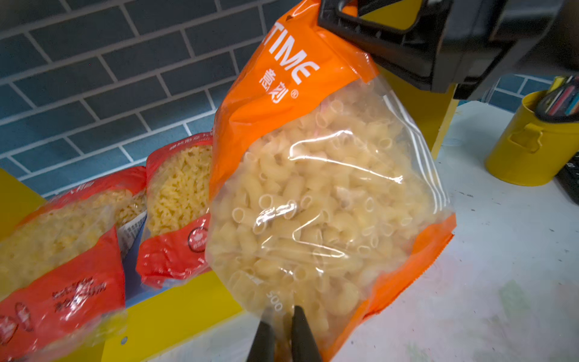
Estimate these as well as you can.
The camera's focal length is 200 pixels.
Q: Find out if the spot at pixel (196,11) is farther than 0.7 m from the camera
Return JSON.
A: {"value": false}
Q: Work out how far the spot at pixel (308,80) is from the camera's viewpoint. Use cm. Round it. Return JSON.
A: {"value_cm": 12}
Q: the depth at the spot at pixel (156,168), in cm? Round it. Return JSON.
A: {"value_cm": 25}
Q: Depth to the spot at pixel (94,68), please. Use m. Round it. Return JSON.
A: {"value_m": 0.30}
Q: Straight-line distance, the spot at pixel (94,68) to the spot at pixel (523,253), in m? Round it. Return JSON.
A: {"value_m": 0.67}
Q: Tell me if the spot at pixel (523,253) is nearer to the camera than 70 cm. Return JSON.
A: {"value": true}
